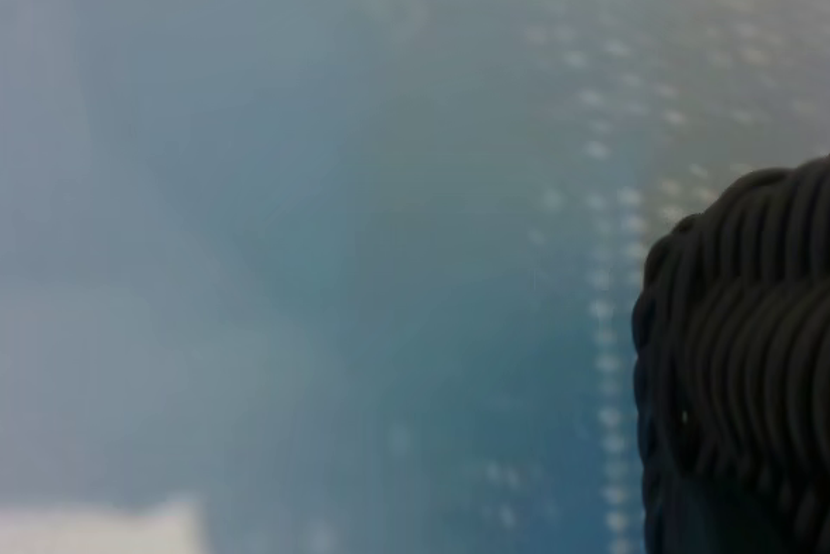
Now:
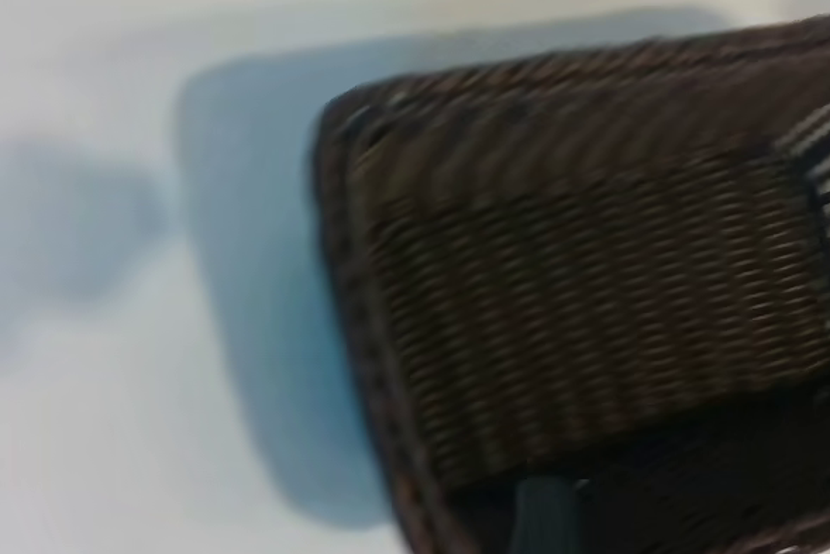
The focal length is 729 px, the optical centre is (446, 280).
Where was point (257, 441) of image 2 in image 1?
out of view
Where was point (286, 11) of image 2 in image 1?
out of view
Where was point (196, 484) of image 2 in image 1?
out of view
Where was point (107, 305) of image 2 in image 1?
out of view
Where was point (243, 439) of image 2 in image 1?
out of view
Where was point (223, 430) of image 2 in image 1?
out of view
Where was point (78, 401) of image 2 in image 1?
out of view
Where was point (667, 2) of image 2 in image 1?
out of view
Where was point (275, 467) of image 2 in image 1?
out of view
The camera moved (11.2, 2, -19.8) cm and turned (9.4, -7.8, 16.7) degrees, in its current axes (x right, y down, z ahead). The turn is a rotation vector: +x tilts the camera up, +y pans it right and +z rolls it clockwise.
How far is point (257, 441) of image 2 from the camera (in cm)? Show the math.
Same point in image 1: out of view, so can't triangulate
Depth ≈ 24.0 cm
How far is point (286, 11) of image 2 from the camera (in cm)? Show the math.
Same point in image 1: out of view, so can't triangulate
Depth ≈ 26.5 cm
